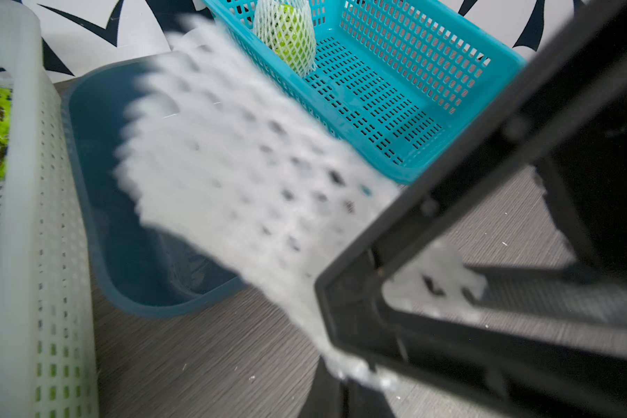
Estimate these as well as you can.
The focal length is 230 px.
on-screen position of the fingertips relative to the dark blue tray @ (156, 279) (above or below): below
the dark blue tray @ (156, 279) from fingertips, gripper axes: left by 15.4 cm, down by 5.6 cm, forward by 8.5 cm
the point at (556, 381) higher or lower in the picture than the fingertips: lower
